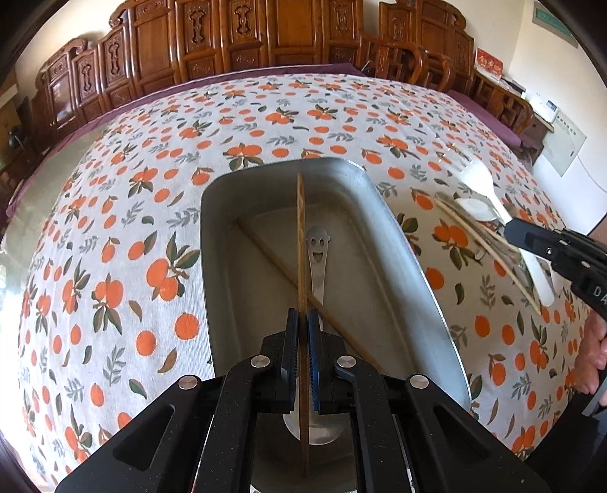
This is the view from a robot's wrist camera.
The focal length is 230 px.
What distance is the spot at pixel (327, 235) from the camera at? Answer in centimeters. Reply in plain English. Approximately 19.5cm.
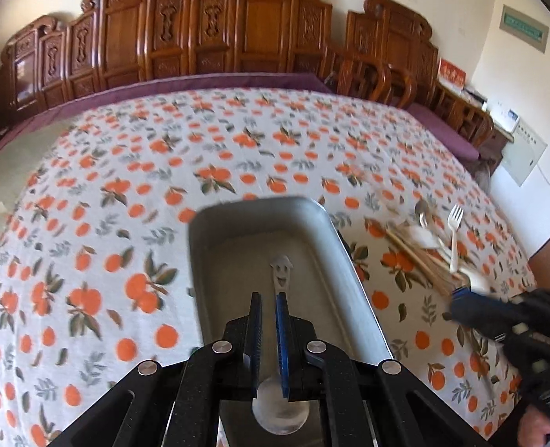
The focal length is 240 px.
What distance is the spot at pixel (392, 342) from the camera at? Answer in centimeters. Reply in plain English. Approximately 19.3cm.
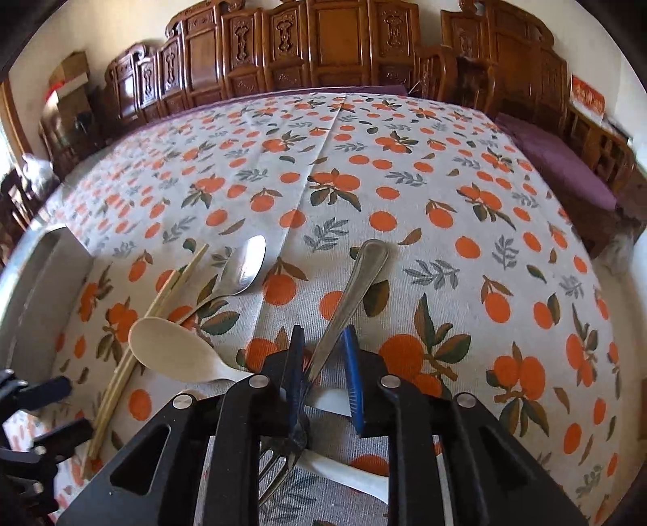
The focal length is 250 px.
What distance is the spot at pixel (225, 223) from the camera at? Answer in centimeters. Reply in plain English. Approximately 19.3cm.
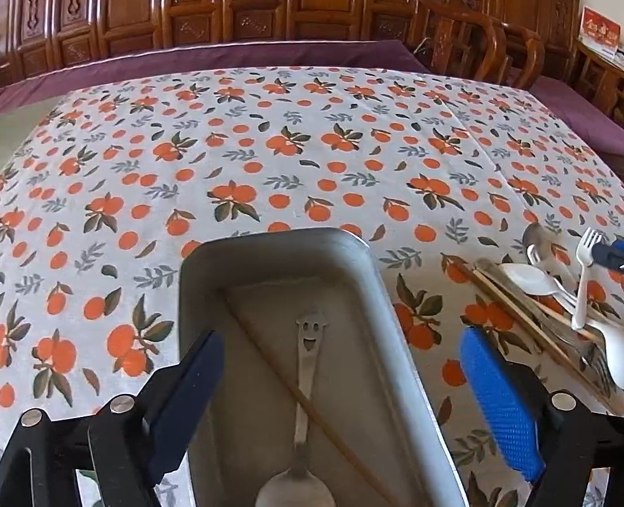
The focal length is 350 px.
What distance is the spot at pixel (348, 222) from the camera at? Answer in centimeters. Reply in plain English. Approximately 31.7cm.
